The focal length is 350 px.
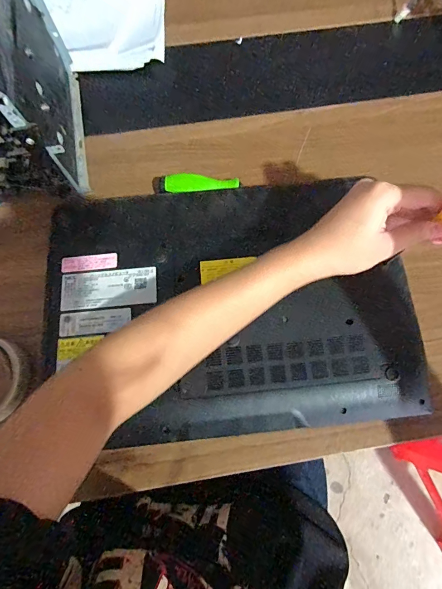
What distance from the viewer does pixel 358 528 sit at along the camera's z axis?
94.0 centimetres

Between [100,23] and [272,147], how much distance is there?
322 millimetres

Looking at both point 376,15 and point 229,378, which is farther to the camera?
point 376,15

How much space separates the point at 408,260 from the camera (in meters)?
0.405

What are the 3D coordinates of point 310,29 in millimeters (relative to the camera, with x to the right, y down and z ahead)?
(136, -400, 528)

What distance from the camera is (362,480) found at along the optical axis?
3.216ft

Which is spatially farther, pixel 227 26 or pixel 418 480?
pixel 418 480

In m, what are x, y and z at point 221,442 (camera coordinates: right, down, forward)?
(0.001, 0.150, 0.355)

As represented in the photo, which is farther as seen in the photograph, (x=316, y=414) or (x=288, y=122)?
(x=288, y=122)

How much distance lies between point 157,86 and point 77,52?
112 mm

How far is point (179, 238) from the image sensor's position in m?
0.384

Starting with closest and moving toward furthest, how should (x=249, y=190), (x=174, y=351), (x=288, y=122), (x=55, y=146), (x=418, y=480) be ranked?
1. (x=174, y=351)
2. (x=55, y=146)
3. (x=249, y=190)
4. (x=288, y=122)
5. (x=418, y=480)

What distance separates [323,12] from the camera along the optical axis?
0.540m

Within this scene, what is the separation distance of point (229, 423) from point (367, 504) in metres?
0.884

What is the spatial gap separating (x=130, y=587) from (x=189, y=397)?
0.471 feet

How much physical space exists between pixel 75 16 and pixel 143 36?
10.7 centimetres

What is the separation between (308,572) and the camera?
0.406m

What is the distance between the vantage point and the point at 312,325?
347 mm

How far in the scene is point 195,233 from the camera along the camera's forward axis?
1.270 ft

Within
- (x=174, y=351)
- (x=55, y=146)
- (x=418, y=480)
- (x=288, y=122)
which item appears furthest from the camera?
(x=418, y=480)

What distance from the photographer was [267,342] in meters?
0.344

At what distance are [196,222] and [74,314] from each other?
15.9cm

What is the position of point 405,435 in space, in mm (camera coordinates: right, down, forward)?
(186, 142, 340)
